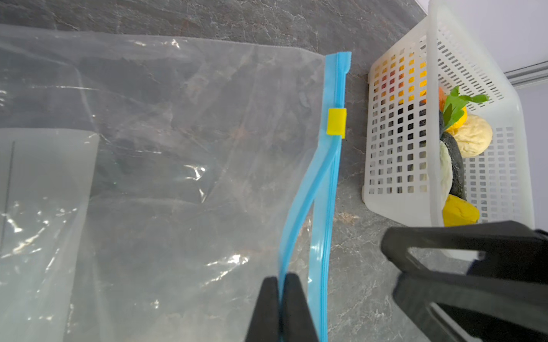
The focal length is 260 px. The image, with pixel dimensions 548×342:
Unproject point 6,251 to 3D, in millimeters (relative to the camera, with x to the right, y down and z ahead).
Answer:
(-148, 41, 149)

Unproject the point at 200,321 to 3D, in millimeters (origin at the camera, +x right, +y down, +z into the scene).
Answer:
(-57, 107, 211)

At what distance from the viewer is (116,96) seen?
0.591 ft

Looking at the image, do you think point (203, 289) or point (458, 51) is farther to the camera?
point (458, 51)

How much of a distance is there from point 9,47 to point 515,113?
0.657 metres

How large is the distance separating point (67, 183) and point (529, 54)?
2.994ft

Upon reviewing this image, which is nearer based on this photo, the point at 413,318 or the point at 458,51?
the point at 413,318

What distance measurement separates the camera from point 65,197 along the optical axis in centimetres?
16.3

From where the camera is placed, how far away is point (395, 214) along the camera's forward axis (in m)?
0.285

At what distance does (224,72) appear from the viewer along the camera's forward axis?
0.231 m

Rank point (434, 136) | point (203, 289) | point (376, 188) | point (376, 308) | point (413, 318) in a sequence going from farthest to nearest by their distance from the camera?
point (376, 308) > point (376, 188) > point (434, 136) > point (203, 289) > point (413, 318)

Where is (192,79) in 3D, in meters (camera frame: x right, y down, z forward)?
(-0.069, -0.073, 0.213)

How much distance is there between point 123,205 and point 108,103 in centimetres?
6.7

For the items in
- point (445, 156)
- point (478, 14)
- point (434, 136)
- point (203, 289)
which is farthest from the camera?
point (478, 14)

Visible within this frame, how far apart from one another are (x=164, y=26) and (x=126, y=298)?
0.626 ft

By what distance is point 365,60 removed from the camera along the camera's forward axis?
36.0 cm

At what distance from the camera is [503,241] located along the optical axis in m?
0.144

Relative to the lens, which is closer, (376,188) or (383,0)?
(376,188)

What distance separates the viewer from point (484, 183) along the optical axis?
0.462 metres

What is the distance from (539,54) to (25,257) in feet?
3.136

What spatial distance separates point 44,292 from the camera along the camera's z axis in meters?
0.157

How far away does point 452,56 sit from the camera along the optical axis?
0.351 metres

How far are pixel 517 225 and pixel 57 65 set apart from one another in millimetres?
296
